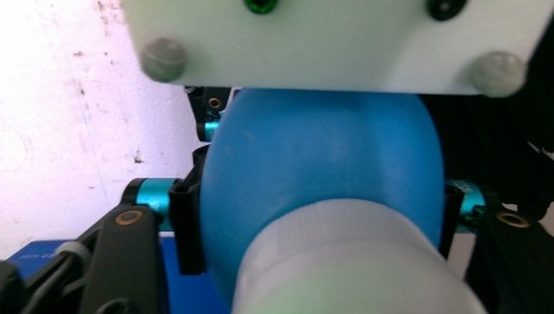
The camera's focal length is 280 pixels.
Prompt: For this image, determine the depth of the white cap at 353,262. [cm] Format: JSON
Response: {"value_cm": 5.2}

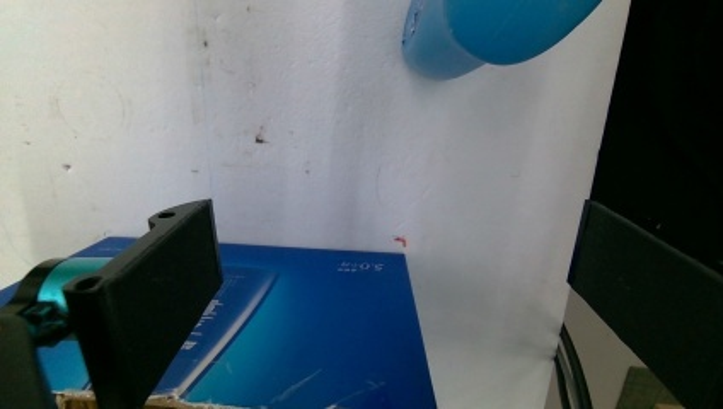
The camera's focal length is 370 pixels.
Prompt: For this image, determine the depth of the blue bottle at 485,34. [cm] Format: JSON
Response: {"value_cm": 11.8}

